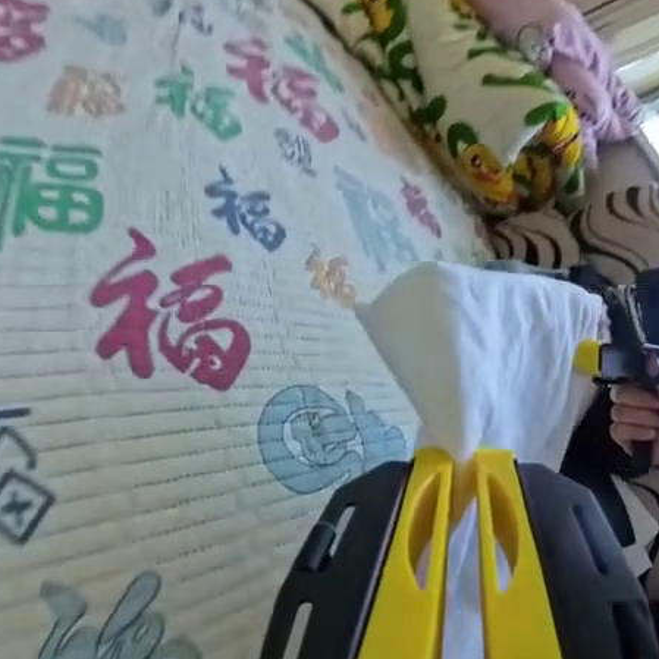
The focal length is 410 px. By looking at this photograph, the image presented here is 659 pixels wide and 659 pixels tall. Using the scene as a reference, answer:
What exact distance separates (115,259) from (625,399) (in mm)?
415

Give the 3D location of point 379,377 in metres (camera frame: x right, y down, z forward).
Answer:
(0.042, 0.040, 0.348)

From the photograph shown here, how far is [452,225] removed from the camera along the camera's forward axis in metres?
0.750

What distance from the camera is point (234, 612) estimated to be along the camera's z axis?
0.175 metres

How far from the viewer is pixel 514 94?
707 millimetres

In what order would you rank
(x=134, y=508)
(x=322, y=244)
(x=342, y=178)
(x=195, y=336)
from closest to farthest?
(x=134, y=508) → (x=195, y=336) → (x=322, y=244) → (x=342, y=178)

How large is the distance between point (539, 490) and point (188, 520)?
17.2 cm

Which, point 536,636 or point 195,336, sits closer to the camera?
point 536,636

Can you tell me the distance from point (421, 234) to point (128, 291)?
1.489ft

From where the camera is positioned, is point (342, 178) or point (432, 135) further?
point (432, 135)

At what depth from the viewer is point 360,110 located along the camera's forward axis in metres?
0.679

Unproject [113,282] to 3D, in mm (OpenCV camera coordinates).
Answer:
(-125, -32, 233)

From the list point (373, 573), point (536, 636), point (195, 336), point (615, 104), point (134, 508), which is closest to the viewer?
point (536, 636)

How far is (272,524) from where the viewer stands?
218mm

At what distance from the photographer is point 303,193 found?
413 mm

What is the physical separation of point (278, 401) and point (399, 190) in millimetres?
459

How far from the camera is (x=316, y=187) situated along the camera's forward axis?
0.438 meters

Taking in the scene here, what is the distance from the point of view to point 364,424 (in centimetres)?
30.6

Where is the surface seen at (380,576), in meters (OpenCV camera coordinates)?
(0.008, 0.049, 0.072)

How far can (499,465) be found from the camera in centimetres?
9.9

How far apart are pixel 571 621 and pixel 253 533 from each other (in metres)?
0.189

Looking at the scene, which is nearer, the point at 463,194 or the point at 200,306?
the point at 200,306

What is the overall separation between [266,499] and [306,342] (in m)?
0.123
